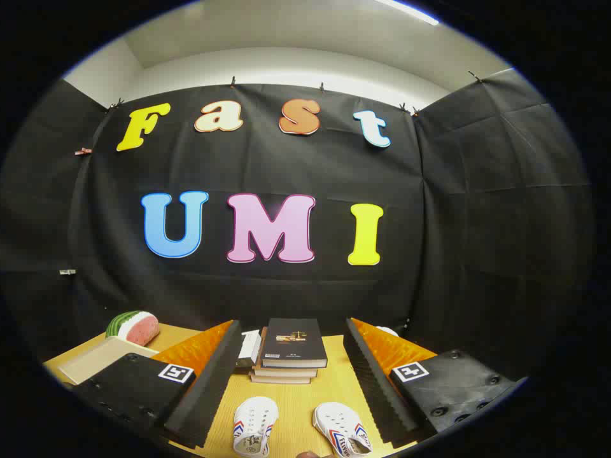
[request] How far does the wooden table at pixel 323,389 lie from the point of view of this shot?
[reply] 38.7 cm
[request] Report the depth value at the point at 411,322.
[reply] 97.1 cm
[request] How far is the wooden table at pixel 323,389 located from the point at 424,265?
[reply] 87.0 cm
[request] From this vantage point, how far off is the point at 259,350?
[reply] 47.6 cm
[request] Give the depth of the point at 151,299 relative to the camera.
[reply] 73.3 cm
